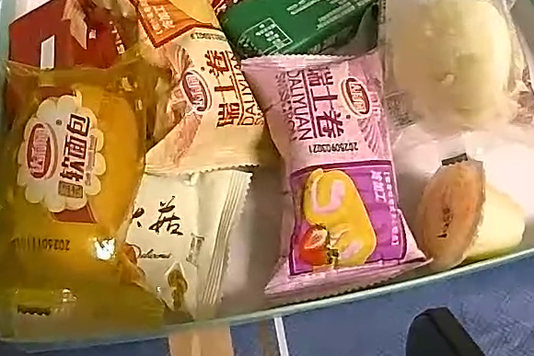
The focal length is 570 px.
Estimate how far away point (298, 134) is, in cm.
21.6
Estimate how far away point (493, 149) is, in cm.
24.5
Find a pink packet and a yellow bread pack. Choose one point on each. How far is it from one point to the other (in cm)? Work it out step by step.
Pink packet: at (347, 236), depth ≈ 20.3 cm
Yellow bread pack: at (209, 120), depth ≈ 22.4 cm
Gap across the image ≈ 6.7 cm
Depth gap = 22.4 − 20.3 = 2.1 cm
Total distance = √(gap across the image² + depth gap²) = √(6.7² + 2.1²) = 7.0 cm
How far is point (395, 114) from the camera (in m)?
0.217
